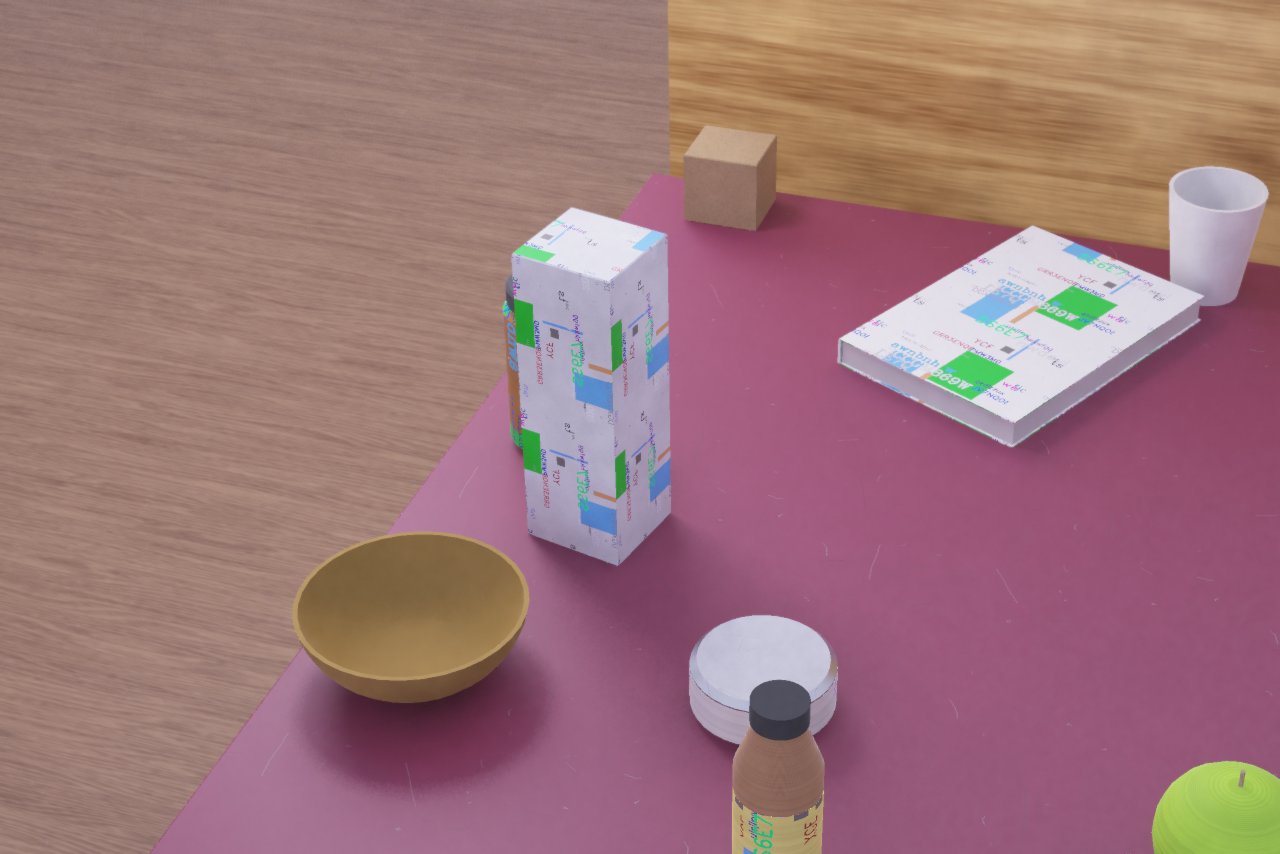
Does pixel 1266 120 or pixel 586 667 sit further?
pixel 1266 120

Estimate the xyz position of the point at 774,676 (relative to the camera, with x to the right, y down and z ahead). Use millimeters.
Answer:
(76, 142, 1235)

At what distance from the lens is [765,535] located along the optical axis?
140.2 cm

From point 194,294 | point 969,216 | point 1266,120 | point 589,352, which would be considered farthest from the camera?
point 194,294

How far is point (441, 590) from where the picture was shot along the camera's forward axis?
4.386 ft

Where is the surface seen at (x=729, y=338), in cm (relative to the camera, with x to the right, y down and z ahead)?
(6.6, -6.5, 160.1)

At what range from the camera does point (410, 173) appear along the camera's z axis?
3329 mm

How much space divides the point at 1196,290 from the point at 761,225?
34.5cm

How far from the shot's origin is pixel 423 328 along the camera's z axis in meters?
2.954

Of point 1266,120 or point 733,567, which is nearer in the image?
point 733,567

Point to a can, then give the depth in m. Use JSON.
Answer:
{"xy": [754, 662], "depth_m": 1.245}

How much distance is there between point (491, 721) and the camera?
49.61 inches

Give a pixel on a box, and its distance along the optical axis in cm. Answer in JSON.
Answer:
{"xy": [594, 382], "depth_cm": 130.7}

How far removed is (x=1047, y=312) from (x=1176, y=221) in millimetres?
121

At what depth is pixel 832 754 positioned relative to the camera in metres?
1.232

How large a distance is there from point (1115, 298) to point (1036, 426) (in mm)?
159

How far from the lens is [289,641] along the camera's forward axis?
2.412m

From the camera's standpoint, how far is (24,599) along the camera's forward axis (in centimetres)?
248.3

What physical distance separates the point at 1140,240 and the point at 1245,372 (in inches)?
10.34
